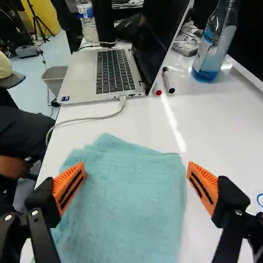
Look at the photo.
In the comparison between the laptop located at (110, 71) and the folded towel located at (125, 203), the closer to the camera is the folded towel.
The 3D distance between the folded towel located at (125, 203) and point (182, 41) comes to 0.619m.
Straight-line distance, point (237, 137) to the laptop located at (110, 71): 0.369m.
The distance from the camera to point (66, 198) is 0.134m.
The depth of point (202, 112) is 0.298m.
